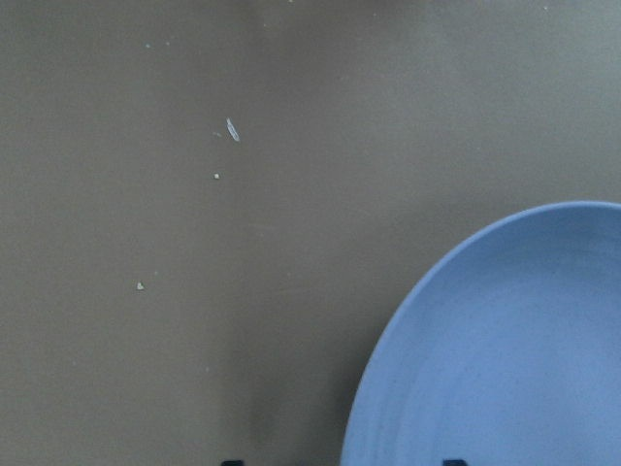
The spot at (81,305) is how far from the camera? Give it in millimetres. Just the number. 166
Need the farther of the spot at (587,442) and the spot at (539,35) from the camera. spot at (539,35)
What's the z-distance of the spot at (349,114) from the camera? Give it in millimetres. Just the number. 204
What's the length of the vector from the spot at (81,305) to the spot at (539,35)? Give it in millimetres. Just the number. 252
